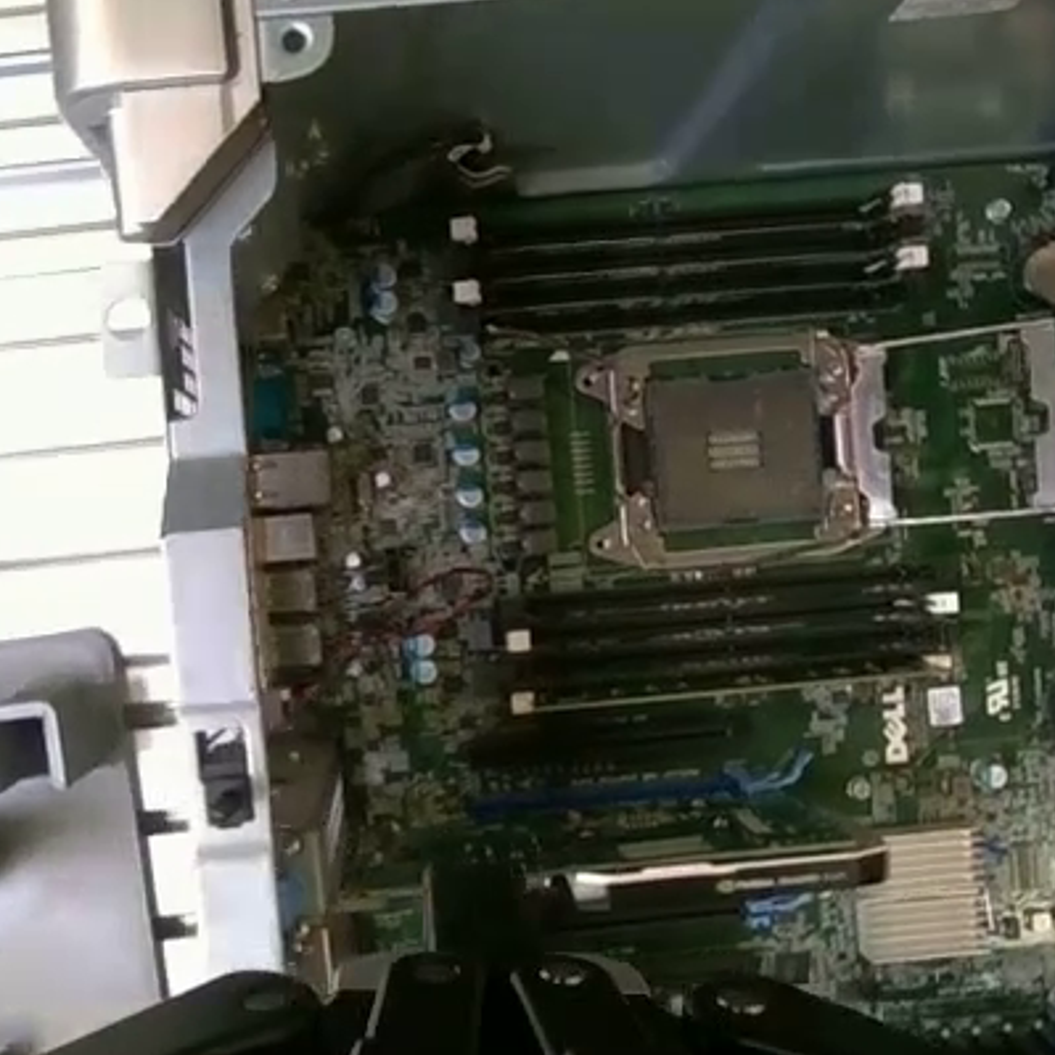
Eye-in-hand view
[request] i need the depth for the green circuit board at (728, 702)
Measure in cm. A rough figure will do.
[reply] 36
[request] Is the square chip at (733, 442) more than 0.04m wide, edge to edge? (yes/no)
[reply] Yes
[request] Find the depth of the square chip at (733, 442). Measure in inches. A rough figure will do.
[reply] 14
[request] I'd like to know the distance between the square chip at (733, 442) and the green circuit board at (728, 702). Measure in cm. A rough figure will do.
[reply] 9
